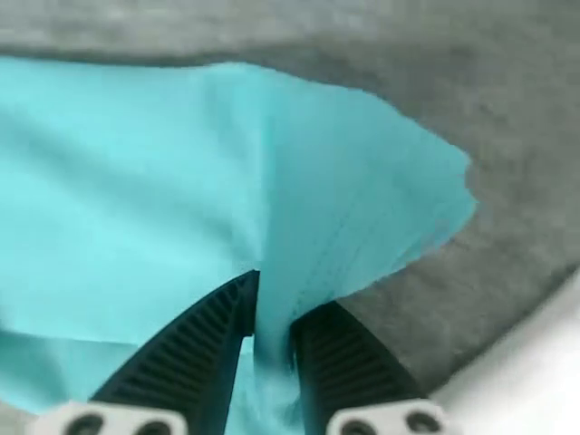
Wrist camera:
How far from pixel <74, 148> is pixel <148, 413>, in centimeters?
9.2 centimetres.
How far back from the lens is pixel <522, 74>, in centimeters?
12.6 centimetres.
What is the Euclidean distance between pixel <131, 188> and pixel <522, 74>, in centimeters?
12.9 centimetres.
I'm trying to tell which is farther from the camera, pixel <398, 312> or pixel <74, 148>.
Pixel <398, 312>.
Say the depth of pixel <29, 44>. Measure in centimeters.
12.5 centimetres.
